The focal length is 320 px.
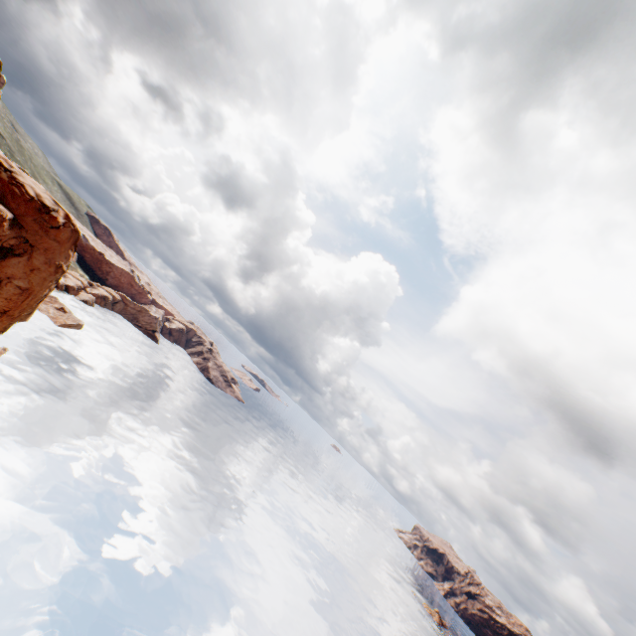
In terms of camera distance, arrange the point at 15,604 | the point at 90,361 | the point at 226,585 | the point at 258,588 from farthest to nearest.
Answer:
the point at 90,361 > the point at 258,588 > the point at 226,585 > the point at 15,604

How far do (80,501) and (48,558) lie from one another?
7.69 meters

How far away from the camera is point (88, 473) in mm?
37438

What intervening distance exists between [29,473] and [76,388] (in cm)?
2220

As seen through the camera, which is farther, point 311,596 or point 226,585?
point 311,596

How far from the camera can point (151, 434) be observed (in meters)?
56.9

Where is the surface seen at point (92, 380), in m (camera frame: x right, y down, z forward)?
(-40.41, 11.15, 57.09)

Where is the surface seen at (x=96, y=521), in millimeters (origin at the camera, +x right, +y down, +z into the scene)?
(-22793, 20949, 32781)

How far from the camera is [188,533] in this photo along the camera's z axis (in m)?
42.3

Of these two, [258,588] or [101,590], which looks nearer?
[101,590]

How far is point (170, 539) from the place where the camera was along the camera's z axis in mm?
38781

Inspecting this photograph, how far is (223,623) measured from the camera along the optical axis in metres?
34.2

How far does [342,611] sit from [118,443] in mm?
48743

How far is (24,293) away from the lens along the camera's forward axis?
45844 millimetres

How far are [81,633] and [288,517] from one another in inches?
2251

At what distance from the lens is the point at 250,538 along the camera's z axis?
53531mm

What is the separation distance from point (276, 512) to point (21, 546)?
180 feet

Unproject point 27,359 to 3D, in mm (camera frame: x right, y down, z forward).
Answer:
(-42932, 6091, 46969)

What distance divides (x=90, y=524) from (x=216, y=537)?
19.8 m

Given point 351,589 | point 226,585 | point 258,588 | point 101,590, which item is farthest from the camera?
point 351,589

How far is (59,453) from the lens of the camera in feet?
120

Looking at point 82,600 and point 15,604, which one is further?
point 82,600

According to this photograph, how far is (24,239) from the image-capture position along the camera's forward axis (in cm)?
4316
